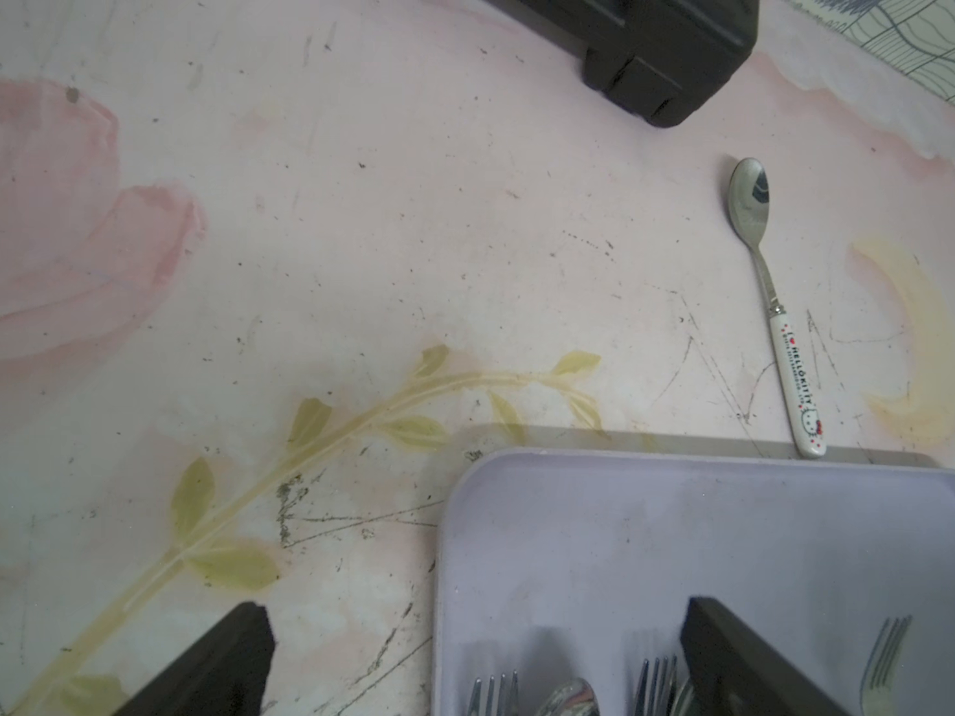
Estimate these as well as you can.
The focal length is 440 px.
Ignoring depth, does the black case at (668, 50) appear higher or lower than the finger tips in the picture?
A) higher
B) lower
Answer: A
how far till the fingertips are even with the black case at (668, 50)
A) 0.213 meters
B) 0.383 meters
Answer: A
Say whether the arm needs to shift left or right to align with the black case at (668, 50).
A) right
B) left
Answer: A
